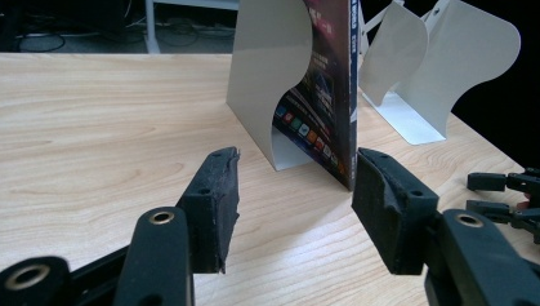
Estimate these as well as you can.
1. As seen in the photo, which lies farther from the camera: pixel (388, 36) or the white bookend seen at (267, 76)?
Pixel (388, 36).
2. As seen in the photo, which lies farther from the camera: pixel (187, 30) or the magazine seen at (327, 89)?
Pixel (187, 30).
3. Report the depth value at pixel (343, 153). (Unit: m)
0.286 m.
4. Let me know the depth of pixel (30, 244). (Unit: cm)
20.9 cm.
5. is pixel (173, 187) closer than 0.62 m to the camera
Yes.
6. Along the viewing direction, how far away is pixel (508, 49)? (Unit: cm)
36.7 cm.
